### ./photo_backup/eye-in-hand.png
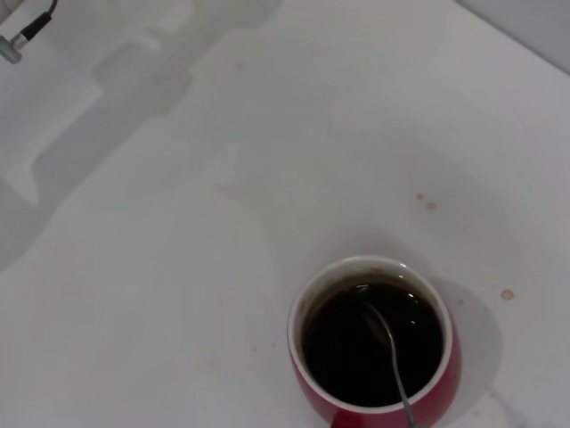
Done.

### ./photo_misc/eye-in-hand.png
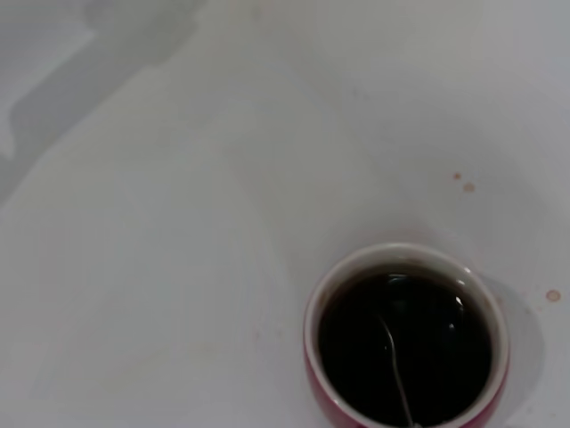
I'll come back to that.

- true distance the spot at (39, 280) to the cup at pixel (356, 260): 222 mm
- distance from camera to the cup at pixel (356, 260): 236 mm
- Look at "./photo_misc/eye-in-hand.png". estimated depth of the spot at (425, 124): 347 mm
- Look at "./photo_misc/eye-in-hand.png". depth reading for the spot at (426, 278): 255 mm
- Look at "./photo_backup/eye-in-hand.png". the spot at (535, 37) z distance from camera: 398 mm
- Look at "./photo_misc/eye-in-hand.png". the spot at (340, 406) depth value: 204 mm
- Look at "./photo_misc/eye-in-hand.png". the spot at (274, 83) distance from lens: 381 mm
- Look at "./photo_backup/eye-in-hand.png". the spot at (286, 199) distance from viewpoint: 400 mm
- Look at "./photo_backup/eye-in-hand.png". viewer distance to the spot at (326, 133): 418 mm
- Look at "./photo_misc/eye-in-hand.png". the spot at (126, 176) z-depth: 370 mm
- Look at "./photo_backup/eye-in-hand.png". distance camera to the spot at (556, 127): 380 mm
